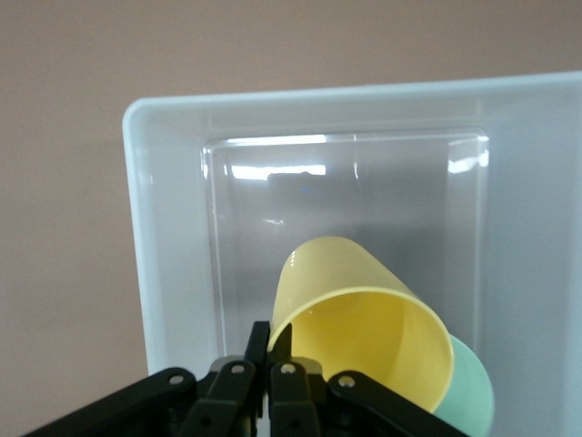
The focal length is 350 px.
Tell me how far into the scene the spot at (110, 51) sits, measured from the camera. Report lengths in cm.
Its depth is about 28 centimetres.

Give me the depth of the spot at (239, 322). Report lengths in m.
The depth is 0.30 metres.

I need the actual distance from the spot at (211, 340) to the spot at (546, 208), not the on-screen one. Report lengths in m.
It's about 0.26 metres.

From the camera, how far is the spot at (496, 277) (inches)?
It's roughly 11 inches from the lens.

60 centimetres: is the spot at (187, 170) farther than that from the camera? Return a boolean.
False

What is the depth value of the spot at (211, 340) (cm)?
I'd say 29 centimetres.

